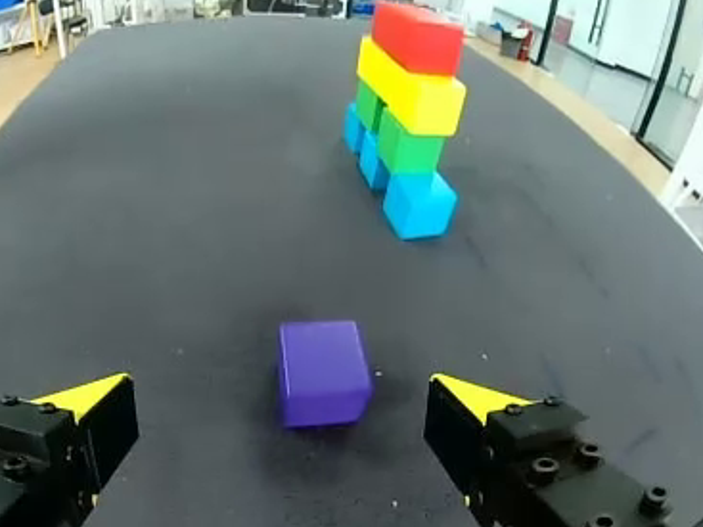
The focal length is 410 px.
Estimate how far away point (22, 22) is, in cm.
308.5
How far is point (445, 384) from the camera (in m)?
0.096
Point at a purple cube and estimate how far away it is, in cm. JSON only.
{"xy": [326, 372], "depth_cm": 13.4}
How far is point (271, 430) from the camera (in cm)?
14.6
